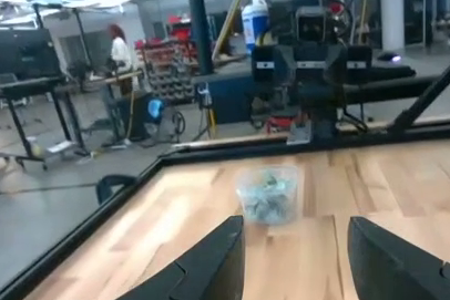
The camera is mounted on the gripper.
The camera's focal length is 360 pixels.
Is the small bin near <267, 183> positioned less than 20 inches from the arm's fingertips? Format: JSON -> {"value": true}
